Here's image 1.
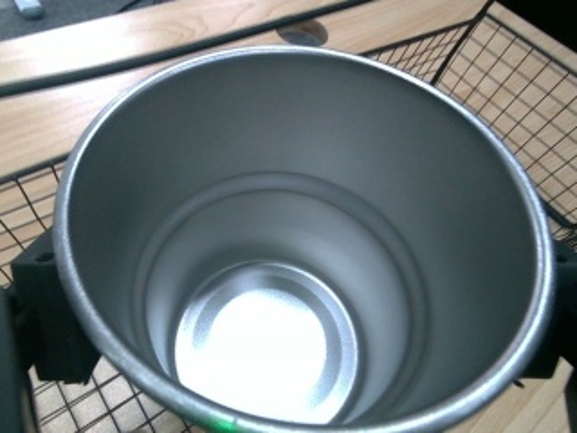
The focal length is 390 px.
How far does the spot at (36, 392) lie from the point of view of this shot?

0.16 metres

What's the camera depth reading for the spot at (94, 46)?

0.29 metres

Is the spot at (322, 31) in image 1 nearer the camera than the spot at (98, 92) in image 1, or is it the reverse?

The spot at (98, 92) in image 1

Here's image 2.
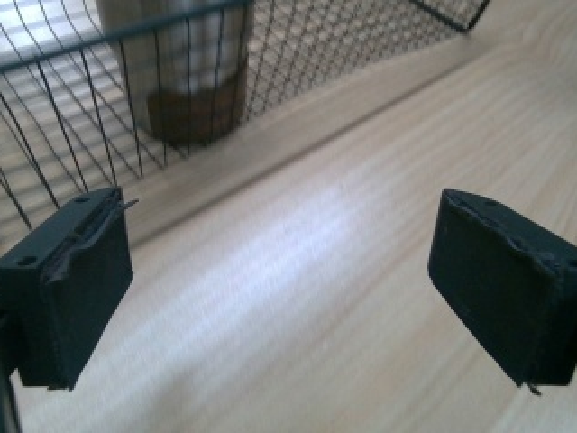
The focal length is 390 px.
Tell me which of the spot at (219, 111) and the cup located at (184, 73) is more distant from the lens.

The spot at (219, 111)

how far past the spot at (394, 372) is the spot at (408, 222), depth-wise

0.05 metres

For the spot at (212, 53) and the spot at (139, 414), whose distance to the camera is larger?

The spot at (212, 53)

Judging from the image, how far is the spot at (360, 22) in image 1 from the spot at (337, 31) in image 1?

0.03 metres

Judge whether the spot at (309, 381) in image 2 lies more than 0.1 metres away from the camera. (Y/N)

Y

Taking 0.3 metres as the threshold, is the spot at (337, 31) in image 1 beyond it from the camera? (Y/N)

Y

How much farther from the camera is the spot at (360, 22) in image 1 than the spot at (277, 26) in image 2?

0.09 metres

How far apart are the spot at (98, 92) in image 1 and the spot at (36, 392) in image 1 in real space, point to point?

0.20 metres

